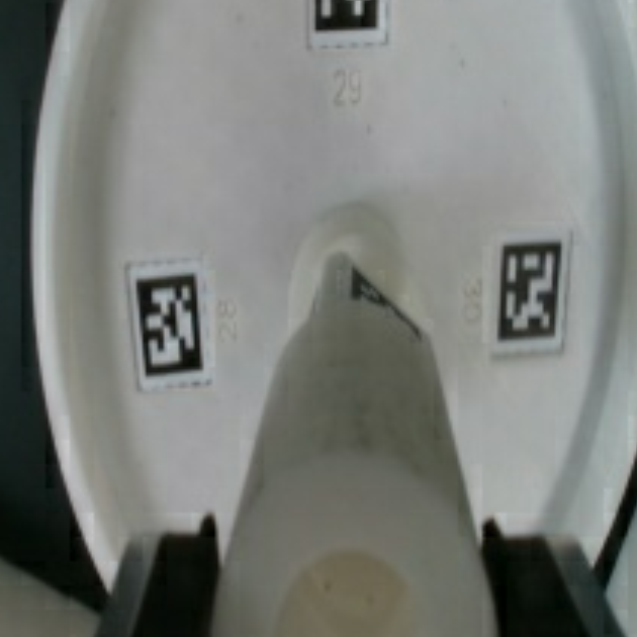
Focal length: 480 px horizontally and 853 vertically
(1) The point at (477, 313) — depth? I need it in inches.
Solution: 7 inches
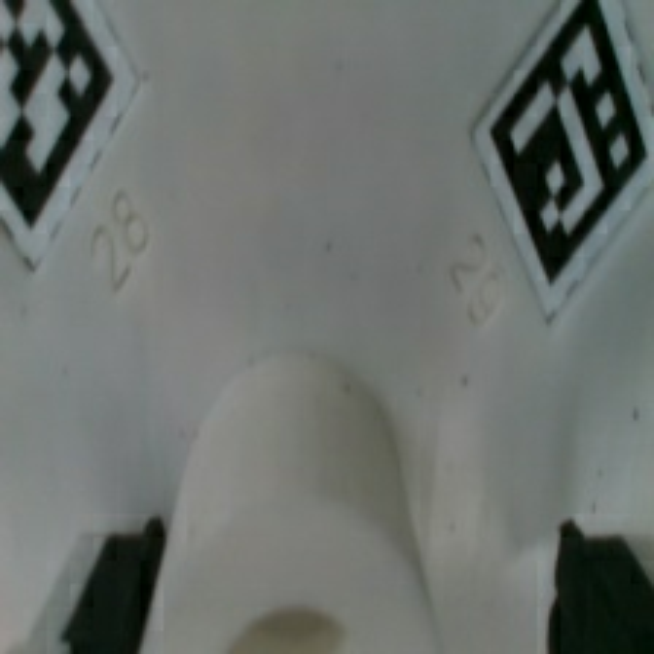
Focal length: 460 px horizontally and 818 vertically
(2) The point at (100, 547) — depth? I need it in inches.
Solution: 3 inches
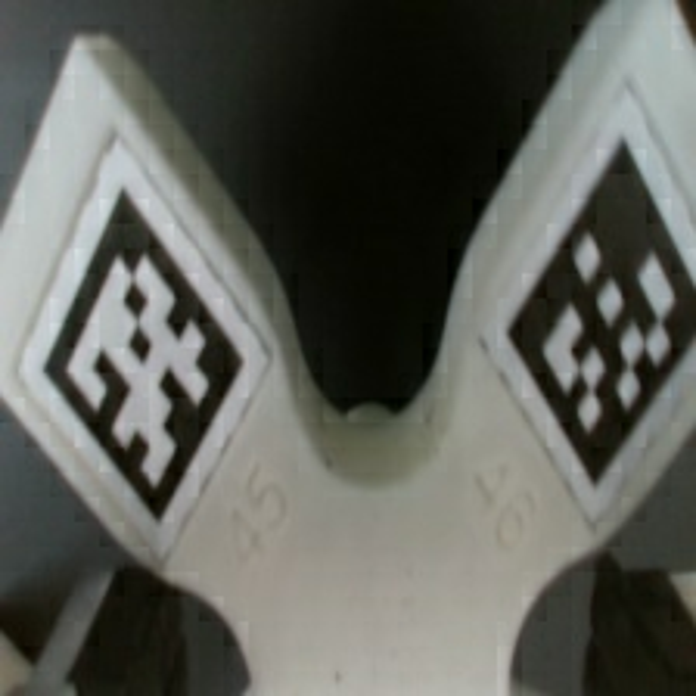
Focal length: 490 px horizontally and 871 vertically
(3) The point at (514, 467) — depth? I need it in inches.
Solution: 3 inches
